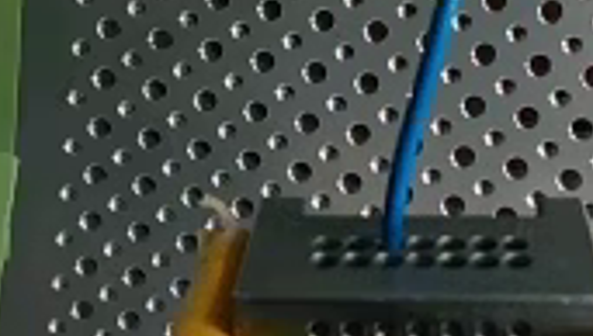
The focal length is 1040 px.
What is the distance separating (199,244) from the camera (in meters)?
0.419

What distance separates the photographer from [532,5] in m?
0.358

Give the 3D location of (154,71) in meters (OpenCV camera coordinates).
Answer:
(-0.053, -0.037, 0.400)

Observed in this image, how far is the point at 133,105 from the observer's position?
0.408 m

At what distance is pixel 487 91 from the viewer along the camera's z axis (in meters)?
0.372

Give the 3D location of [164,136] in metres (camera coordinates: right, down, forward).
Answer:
(-0.050, -0.012, 0.408)

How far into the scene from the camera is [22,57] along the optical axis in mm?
412

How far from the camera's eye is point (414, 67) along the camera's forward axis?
14.77 inches

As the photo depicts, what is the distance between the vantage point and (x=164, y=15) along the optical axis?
39.2 cm

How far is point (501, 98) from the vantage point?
0.371 m

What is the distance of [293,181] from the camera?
0.402 m

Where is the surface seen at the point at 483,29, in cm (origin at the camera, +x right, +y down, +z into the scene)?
(6.6, -4.9, 36.4)
